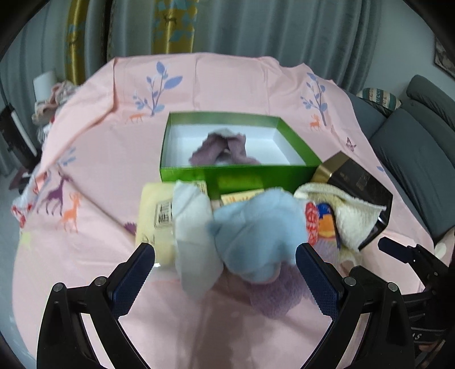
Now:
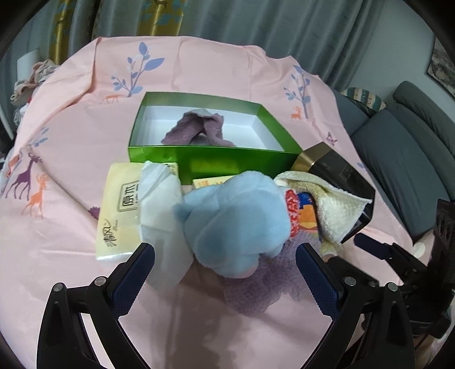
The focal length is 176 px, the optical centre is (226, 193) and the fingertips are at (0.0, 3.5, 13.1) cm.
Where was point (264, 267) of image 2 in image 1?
[286, 274]
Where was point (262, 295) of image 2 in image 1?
[284, 299]
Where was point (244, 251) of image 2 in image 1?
[267, 260]
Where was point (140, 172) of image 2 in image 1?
[173, 192]
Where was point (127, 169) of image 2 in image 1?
[160, 189]
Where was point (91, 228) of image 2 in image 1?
[127, 242]
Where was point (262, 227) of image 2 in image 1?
[282, 239]
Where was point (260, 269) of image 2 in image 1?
[282, 276]
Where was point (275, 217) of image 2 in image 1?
[294, 230]
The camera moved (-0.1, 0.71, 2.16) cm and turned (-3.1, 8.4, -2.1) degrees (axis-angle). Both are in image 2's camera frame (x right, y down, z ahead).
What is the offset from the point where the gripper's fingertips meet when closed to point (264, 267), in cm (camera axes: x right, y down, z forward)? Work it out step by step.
Same point in image 1: (286, 274)
Lens distortion: too large to triangulate
Depth by eye ≈ 16.1 cm
Right of the camera ≈ 3.9 cm
Down from the camera ≈ 7.4 cm
Offset = (right, down, depth) − fingertips = (3.9, 7.4, 16.1) − (0.0, 3.5, 13.1) = (3.9, 3.9, 3.0) cm
Between the fingers? no
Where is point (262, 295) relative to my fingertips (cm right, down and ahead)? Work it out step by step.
Same point in image 1: (284, 299)
Lens distortion: too large to triangulate
Depth by eye ≈ 14.5 cm
Right of the camera ≈ 3.5 cm
Down from the camera ≈ 9.8 cm
Offset = (right, down, depth) − fingertips = (3.5, 9.8, 14.5) − (0.0, 3.5, 13.1) = (3.5, 6.3, 1.4) cm
Between the fingers? no
